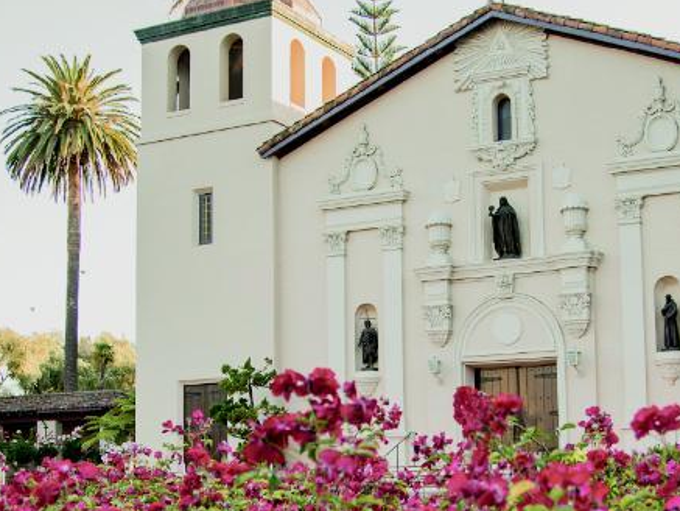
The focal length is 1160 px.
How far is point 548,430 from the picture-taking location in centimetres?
1957

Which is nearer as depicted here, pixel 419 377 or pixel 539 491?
pixel 539 491

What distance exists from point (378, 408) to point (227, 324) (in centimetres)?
1796

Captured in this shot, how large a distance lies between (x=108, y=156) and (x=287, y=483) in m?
39.0

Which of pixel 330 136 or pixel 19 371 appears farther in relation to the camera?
pixel 19 371

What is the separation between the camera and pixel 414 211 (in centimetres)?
2168

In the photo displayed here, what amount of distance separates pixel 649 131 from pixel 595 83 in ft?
4.47

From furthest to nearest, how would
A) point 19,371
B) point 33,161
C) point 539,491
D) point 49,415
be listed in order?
point 19,371
point 33,161
point 49,415
point 539,491

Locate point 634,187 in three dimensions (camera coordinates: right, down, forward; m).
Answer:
(5.08, -1.17, 19.78)

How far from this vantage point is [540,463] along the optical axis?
5.83m

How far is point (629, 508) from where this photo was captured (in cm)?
489

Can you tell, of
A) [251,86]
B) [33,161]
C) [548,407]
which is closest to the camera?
[548,407]

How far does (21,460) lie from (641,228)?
16360 millimetres

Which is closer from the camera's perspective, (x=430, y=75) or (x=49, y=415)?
(x=430, y=75)

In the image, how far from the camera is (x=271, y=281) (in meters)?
22.6

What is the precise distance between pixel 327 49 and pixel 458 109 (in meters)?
4.91

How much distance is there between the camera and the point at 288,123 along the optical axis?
77.7ft

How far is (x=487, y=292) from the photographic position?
20.7m

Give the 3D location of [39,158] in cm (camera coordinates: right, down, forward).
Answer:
(-1052, -341, 4221)

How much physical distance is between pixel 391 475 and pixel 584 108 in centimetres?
1565

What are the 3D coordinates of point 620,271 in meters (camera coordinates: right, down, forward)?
(4.81, 0.28, 19.63)

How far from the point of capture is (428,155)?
21.7 m

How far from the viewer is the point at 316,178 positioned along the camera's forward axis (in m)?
22.9
